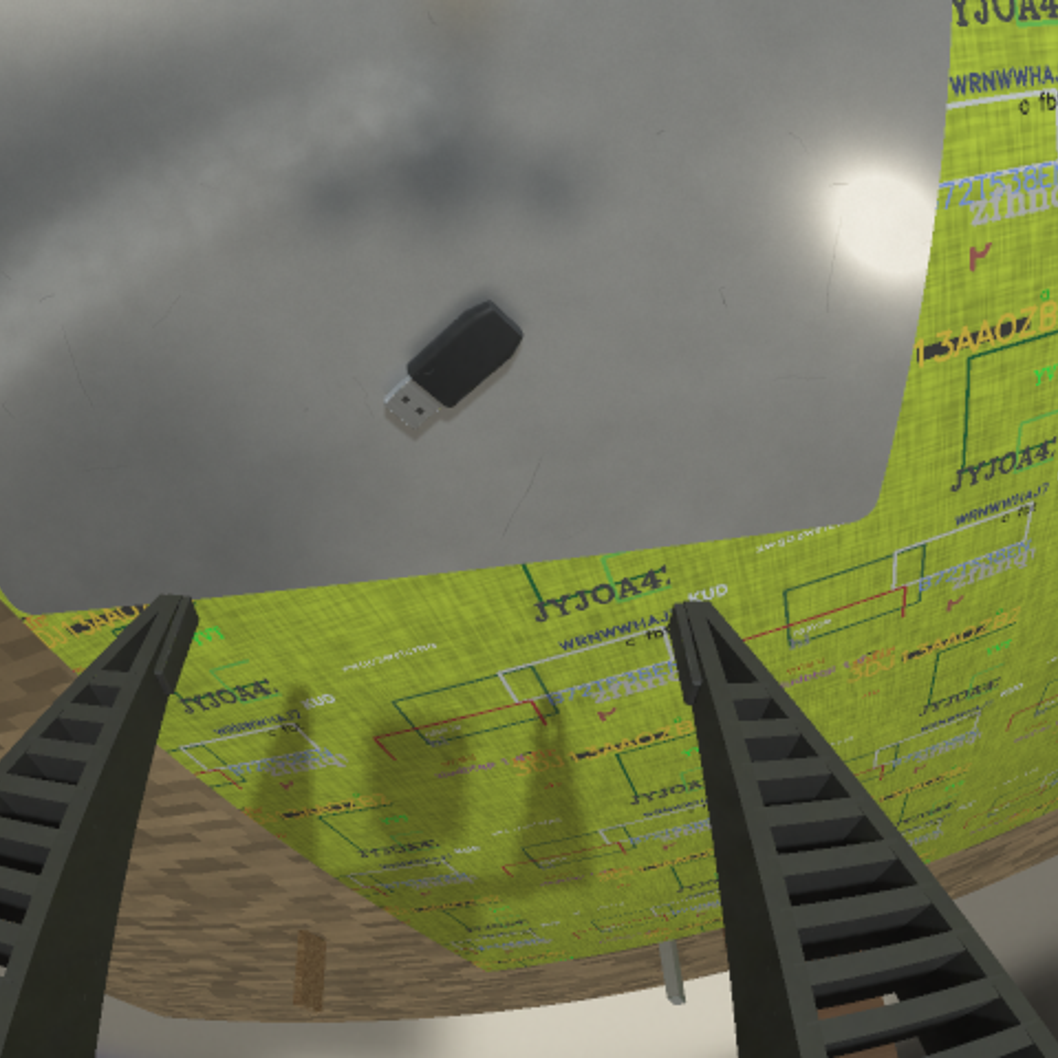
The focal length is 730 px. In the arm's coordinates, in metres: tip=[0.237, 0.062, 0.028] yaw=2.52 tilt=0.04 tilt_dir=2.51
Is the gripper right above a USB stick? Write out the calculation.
USB stick: pixel (455, 362)
Going straight down, the gripper lands at: (438, 340)
Error right in the image ≈ 0.005 m
Error up in the image ≈ -0.005 m
Image right, in the arm's axes = (cos(yaw), sin(yaw)) = (cos(2.52), sin(2.52)) = (-0.813, 0.582)
Image up, in the arm's axes = (-sin(yaw), cos(yaw)) = (-0.582, -0.813)
Move = error right * image right + error up * image up = 0.005 * (-0.813, 0.582) + (-0.005) * (-0.582, -0.813) = (-0.001, 0.007) m
Target = tip + move = (0.237, 0.062) + (-0.001, 0.007) = (0.236, 0.069) m
Distance to move = sqrt((-0.001)^2 + 0.007^2) = 0.007 m
Lined up (within 0.02 m)? 0.007 < 0.02, so yes
